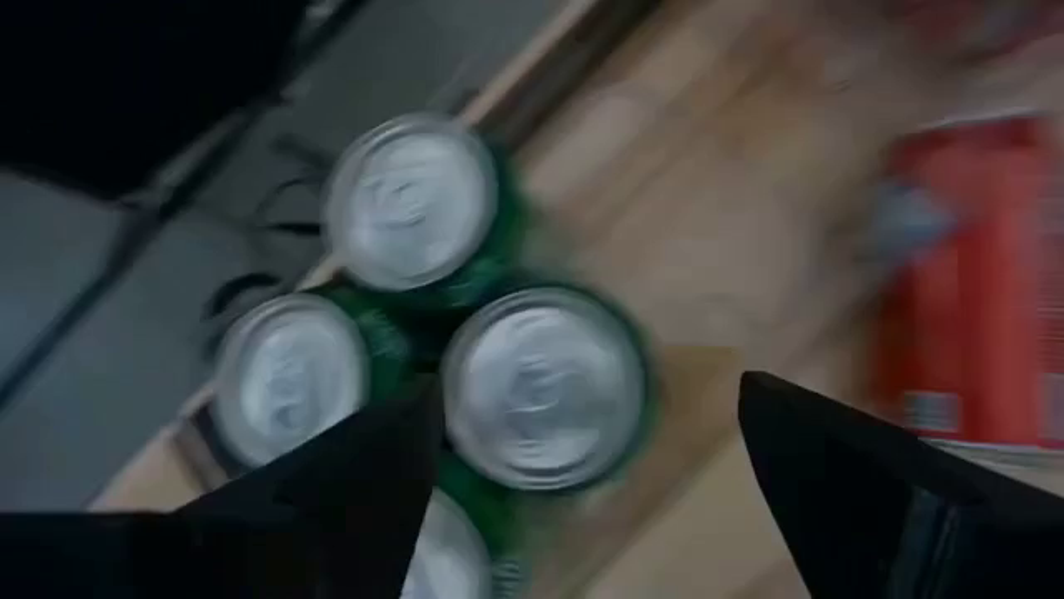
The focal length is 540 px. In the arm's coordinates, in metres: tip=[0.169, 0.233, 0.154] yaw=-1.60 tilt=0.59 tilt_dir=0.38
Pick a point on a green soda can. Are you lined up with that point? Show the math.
Green soda can: at (316, 350)
Where the gripper would land: (611, 401)
Offset right in the image: about -0.084 m
Offset up in the image: about 0.015 m
Image right, in the arm's axes = (cos(yaw), sin(yaw)) = (cos(-1.60), sin(-1.60)) = (-0.029, -1.000)
Image up, in the arm's axes = (-sin(yaw), cos(yaw)) = (1.000, -0.029)
Move = offset right * image right + offset up * image up = -0.084 * (-0.029, -1.000) + 0.015 * (1.000, -0.029) = (0.017, 0.084) m
Goal = tip + move = (0.169, 0.233) + (0.017, 0.084) = (0.186, 0.317) m
Distance to move = sqrt(0.017^2 + 0.084^2) = 0.086 m
Lined up (within 0.02 m)? 0.086 >= 0.02, so no
